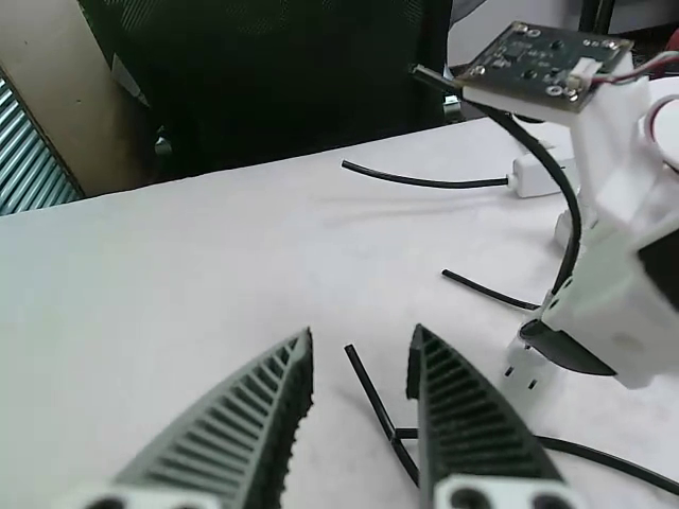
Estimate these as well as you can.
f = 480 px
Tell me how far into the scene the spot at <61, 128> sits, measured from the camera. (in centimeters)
105 cm
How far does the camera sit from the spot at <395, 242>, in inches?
14 in
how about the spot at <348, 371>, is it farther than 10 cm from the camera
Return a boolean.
true
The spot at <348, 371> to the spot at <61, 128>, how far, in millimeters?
1042 mm
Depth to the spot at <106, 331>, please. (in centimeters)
33 cm
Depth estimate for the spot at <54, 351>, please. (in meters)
0.32 m
